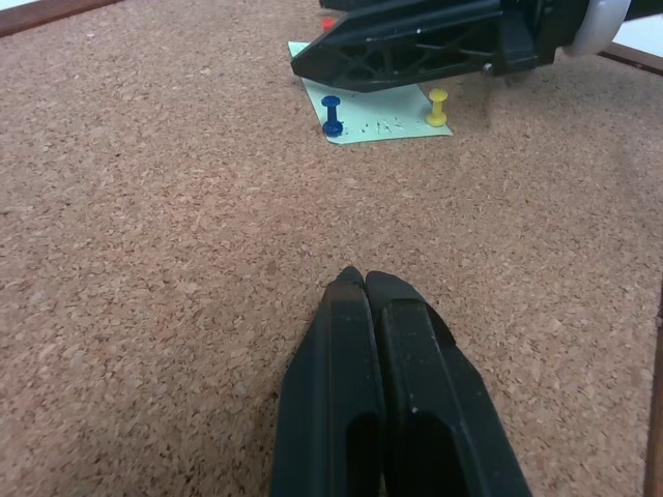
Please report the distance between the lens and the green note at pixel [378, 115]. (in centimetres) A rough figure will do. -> 16 centimetres, roughly.
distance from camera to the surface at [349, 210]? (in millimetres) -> I'd say 126 millimetres.
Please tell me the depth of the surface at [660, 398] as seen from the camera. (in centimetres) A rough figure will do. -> The camera is 10 centimetres from the surface at [660, 398].
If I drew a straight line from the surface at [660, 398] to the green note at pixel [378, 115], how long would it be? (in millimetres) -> Somewhere around 124 millimetres.
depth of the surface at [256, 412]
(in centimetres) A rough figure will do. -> Close to 9 centimetres.
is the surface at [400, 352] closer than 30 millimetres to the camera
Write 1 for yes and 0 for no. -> 0
